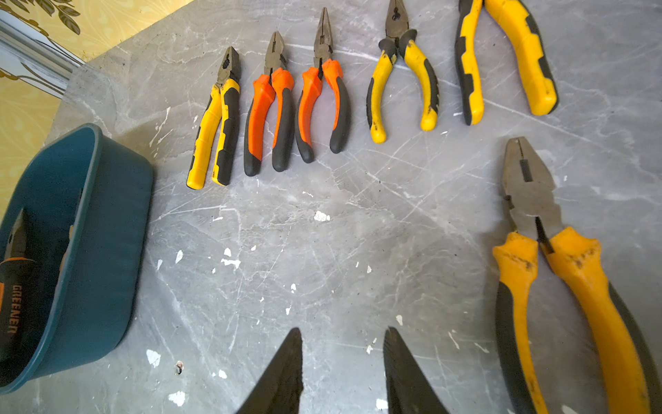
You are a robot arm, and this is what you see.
To face the yellow-and-black pliers near (401, 36) head-on, the hand should translate 5.4 cm right and 12.3 cm up.
The along-axis distance from the fingertips to the teal storage box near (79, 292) works out to 8.0 cm.
Relative to the gripper, the teal storage box is on the left.
The gripper's remaining advance to be level with the yellow-and-black pliers near (401, 36) is 18.9 cm.
